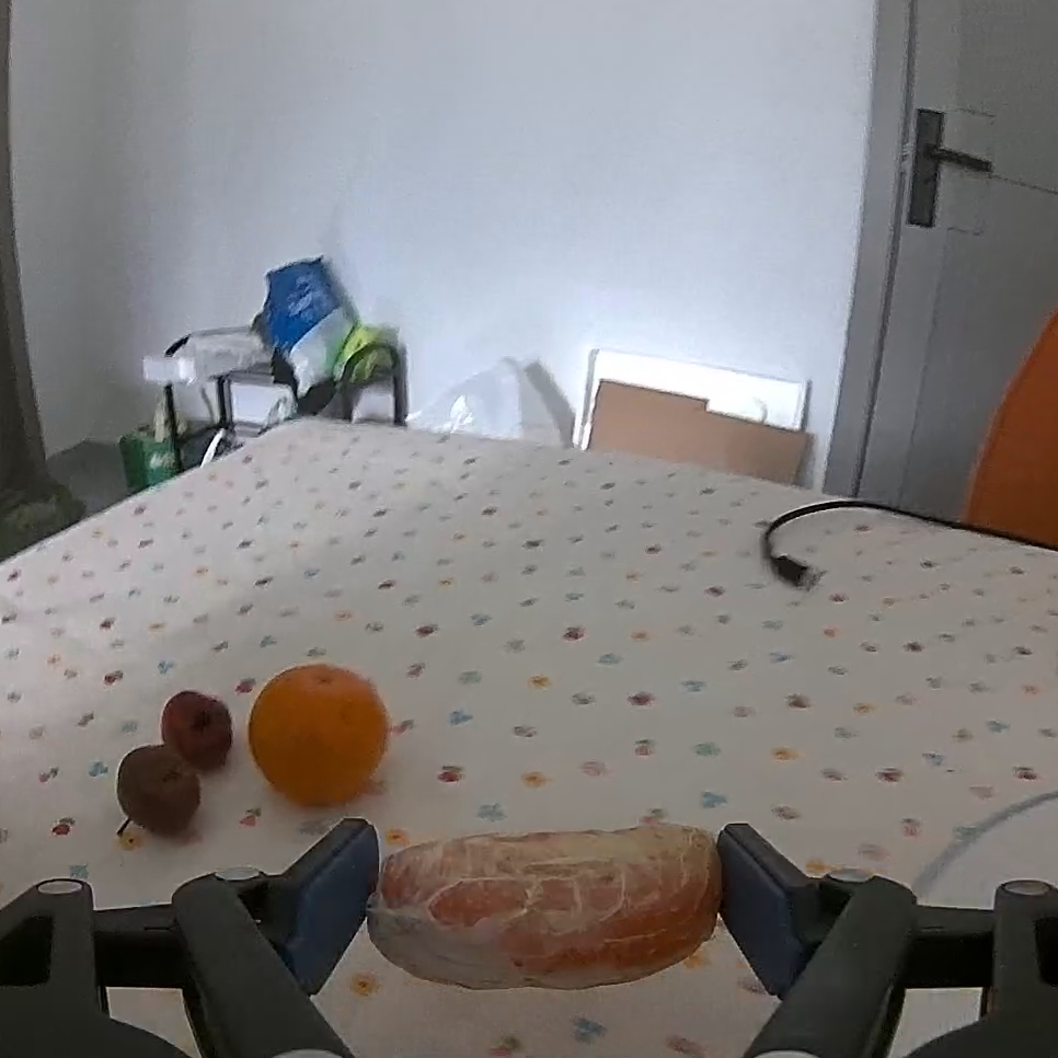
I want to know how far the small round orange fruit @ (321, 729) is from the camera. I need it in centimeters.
It's about 22.1cm away.
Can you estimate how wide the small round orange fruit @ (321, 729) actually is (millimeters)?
Somewhere near 41mm.
